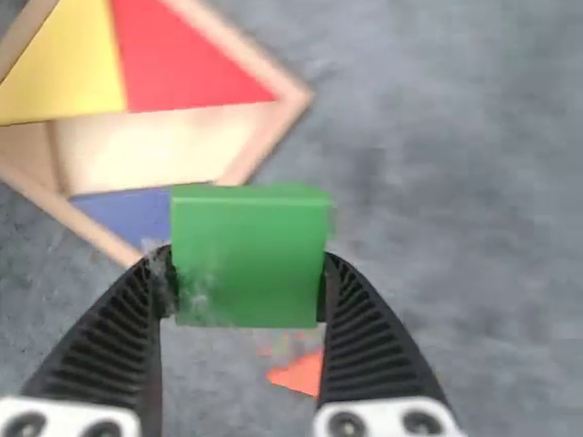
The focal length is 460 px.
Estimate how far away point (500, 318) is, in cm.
25.0
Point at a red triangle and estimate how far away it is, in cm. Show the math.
Location: (175, 71)
Edge pixels: (128, 102), (191, 26)
Size in pixels = √((191 - 128)² + (102 - 26)²) = 99 px
Actual size ≈ 4.6 cm
Distance from the camera = focal length × actual size / size in pixels = 460 × 4.6 / 99 = 21.4 cm
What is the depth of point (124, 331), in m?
0.095
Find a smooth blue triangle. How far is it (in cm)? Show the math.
Location: (136, 214)
Edge pixels: (119, 191), (124, 239)
Size in pixels = √((124 - 119)² + (239 - 191)²) = 48 px
Actual size ≈ 2.4 cm
Distance from the camera = focal length × actual size / size in pixels = 460 × 2.4 / 48 = 23.0 cm
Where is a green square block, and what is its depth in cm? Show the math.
Location: (281, 236)
Edge pixels: (172, 256), (323, 256)
Size in pixels = 323 - 172 = 151 px
Actual size ≈ 3.8 cm
Distance from the camera = focal length × actual size / size in pixels = 460 × 3.8 / 151 = 11.6 cm
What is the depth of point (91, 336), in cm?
9.3
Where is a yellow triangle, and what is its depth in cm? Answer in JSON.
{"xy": [65, 76], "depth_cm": 21.1}
